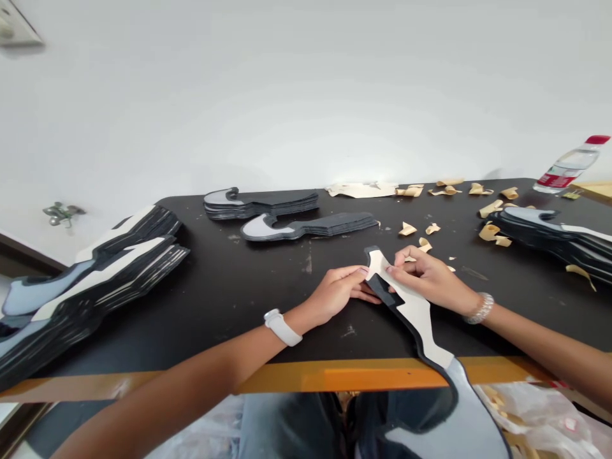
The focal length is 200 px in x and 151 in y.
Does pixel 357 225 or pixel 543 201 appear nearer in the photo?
pixel 357 225

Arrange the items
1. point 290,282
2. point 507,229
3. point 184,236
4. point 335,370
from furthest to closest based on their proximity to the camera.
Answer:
point 184,236 > point 507,229 > point 290,282 > point 335,370

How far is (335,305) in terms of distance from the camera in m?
0.250

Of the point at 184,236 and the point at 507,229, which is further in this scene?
the point at 184,236

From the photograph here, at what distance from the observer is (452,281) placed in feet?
0.806

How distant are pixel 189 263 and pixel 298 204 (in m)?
0.303

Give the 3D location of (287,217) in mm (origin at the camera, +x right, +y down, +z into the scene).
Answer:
(-49, -42, 543)

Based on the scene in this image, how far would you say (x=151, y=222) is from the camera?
0.449 meters

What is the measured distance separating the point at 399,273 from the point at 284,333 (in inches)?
6.75

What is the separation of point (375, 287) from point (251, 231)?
11.29 inches

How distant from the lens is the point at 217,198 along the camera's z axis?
0.551 meters

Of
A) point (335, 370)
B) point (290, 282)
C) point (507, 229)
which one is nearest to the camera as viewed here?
point (335, 370)

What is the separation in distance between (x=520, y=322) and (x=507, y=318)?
0.011m

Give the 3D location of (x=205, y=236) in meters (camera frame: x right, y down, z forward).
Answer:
(-0.236, 0.023, 0.492)

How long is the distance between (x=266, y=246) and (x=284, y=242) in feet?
0.129

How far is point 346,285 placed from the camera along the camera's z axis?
10.08 inches

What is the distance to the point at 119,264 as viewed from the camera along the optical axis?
339 millimetres

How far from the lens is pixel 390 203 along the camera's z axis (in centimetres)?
56.7

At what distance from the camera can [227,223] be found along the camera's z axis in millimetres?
538

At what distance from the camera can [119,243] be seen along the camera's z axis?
1.277 ft

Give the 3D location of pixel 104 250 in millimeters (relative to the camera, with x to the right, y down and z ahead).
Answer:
(-352, 48, 372)

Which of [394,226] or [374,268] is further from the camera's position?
[394,226]

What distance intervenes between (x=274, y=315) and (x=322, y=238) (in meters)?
0.242
